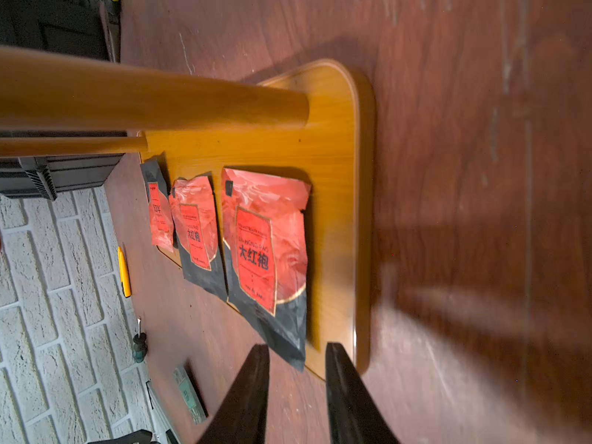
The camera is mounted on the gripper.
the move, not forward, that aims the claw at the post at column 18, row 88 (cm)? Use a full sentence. Aligning the claw with the post at column 18, row 88 in the gripper's own frame takes 5.5 cm left and 8.7 cm up.
